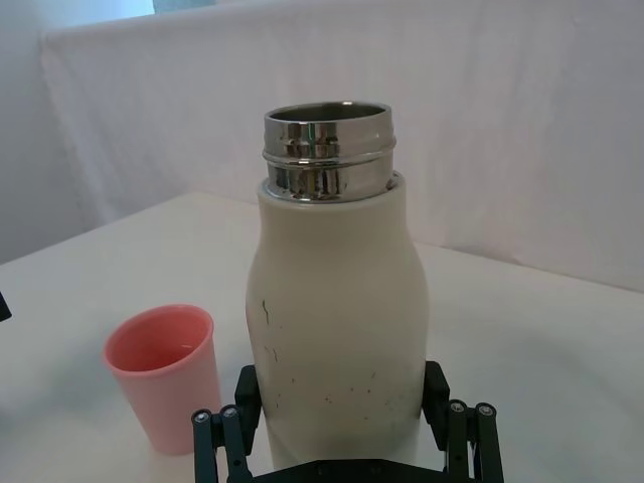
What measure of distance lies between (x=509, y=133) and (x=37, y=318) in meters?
0.533

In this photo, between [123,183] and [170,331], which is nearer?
[170,331]

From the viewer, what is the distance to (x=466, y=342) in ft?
1.146

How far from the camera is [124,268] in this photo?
20.18 inches

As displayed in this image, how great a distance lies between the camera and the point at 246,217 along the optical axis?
62.9 centimetres

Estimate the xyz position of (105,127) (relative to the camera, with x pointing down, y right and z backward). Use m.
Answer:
(-0.247, -0.451, -0.805)

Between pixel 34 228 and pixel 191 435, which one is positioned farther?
pixel 34 228

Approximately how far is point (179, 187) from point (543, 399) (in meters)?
0.680

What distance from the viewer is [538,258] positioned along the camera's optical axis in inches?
17.29

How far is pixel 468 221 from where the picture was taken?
0.468m

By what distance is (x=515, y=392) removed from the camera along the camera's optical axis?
0.975ft

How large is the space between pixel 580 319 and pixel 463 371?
0.458ft

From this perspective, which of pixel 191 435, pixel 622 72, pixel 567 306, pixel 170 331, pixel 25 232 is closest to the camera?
pixel 191 435

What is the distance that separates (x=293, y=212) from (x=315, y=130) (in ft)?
0.075

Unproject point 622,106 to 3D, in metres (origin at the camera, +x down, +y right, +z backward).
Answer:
(-0.122, 0.255, -0.337)

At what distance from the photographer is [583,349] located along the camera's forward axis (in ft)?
1.092

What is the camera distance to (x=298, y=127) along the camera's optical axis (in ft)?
0.337

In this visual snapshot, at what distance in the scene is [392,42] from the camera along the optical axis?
423 millimetres

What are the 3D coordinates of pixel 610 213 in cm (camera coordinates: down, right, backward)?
(-3.3, 27.5, -37.8)

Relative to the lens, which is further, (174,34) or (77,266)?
(174,34)

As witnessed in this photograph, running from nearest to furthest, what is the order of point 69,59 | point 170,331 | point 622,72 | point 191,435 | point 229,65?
point 191,435 → point 170,331 → point 622,72 → point 229,65 → point 69,59

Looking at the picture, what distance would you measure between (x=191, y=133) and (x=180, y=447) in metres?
0.533

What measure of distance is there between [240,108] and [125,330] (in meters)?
0.411
